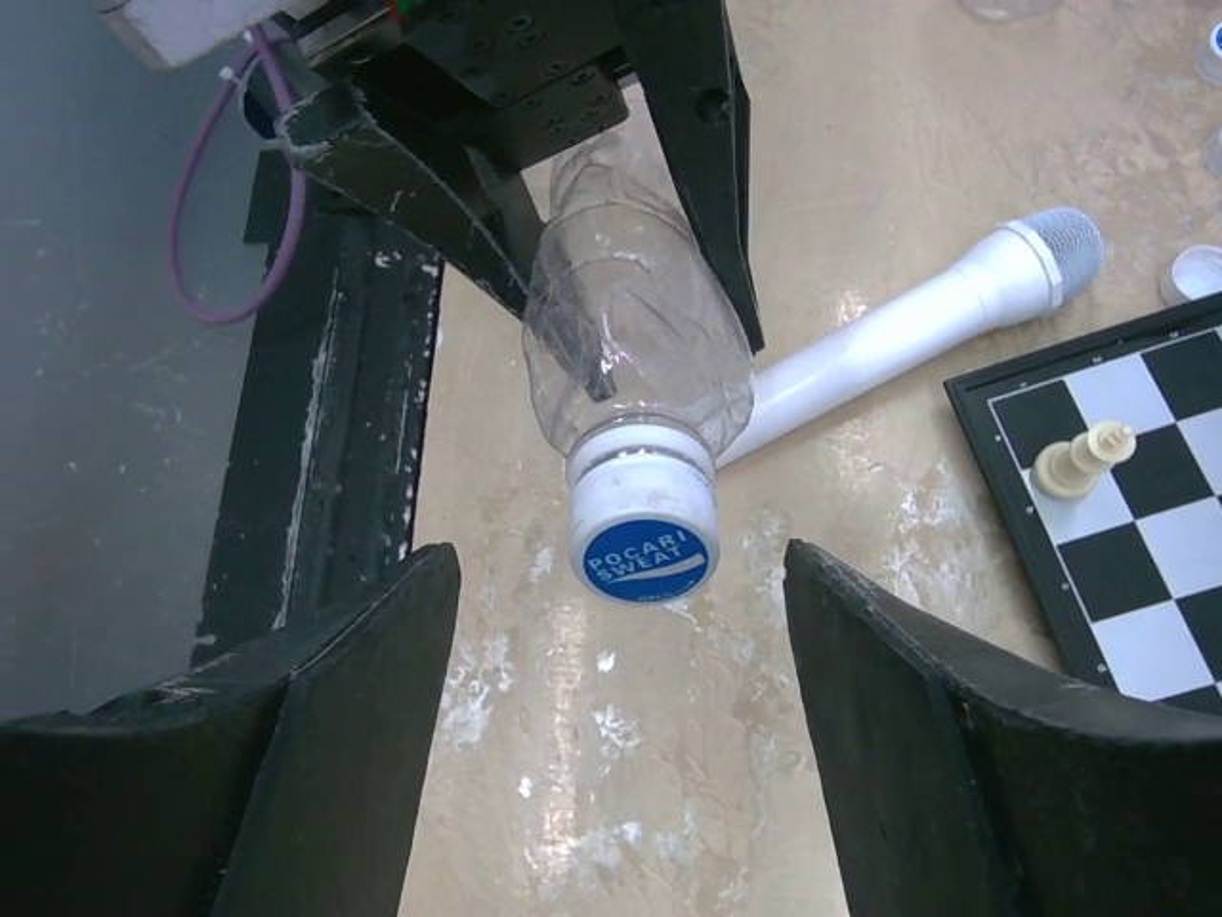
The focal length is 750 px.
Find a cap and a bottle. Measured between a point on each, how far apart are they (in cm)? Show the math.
Cap: at (642, 505), depth ~ 14.0 cm
Bottle: at (634, 342), depth ~ 16.7 cm
Gap across the image ~ 3.5 cm
Depth gap = 16.7 - 14.0 = 2.7 cm
Total distance = sqrt(gap across the image**2 + depth gap**2) = sqrt(3.5**2 + 2.7**2) = 4.4 cm
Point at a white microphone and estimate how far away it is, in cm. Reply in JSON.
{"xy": [1037, 258], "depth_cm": 33.2}
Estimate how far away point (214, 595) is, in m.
0.40
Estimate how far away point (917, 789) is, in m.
0.08
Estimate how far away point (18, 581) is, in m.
0.42
